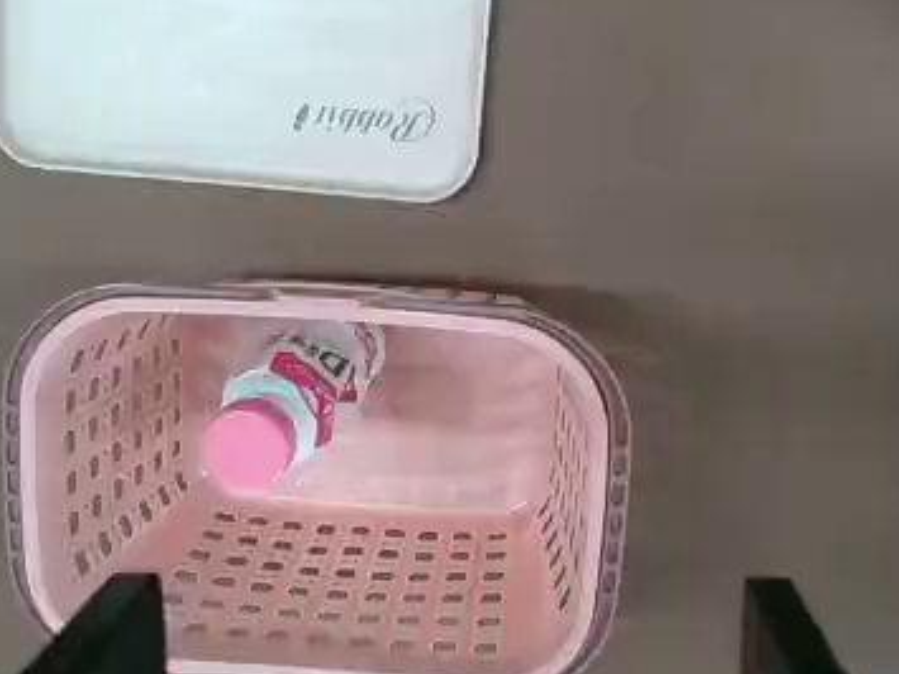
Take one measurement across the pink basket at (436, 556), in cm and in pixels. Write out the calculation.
True size ≈ 29.7 cm
Opposite edges: (6, 464), (623, 506)
Size in pixels = √((623 − 6)² + (506 − 464)²) = 618 px
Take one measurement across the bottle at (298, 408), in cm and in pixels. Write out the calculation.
True size ≈ 5.0 cm
Opposite edges: (255, 365), (328, 439)
Size in pixels = √((328 − 255)² + (439 − 365)²) = 104 px
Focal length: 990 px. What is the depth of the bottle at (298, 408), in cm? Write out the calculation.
Distance = focal length × true size / size in pixels = 990 × 5.0 / 104 = 47.6 cm
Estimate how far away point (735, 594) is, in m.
0.66
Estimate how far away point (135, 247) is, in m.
0.63
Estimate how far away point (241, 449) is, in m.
0.44
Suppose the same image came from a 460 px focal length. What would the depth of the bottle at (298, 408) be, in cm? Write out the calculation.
Distance = focal length × true size / size in pixels = 460 × 5.0 / 104 = 22.1 cm
